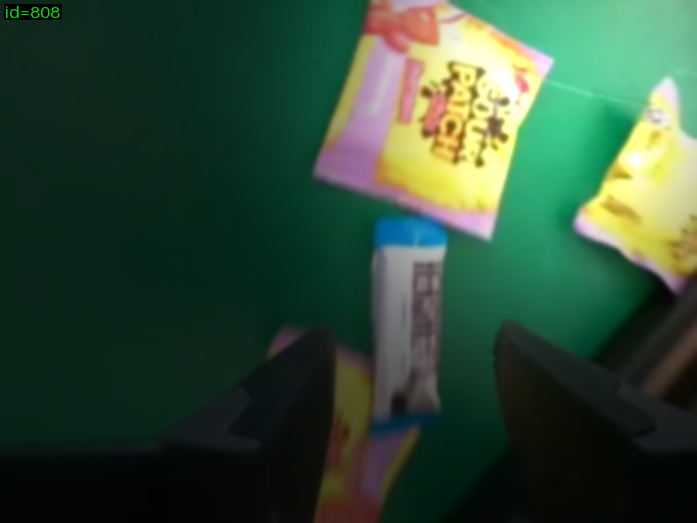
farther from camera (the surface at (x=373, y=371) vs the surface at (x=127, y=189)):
the surface at (x=373, y=371)
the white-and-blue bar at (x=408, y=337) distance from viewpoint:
7.9 inches
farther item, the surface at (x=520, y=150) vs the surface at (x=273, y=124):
the surface at (x=520, y=150)
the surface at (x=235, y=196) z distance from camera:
7.1 inches
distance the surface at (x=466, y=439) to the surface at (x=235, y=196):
6.1 inches
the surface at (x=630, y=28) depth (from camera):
8.4 inches
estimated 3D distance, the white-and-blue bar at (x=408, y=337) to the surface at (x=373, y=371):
0.8 inches
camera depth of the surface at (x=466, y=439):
8.8 inches
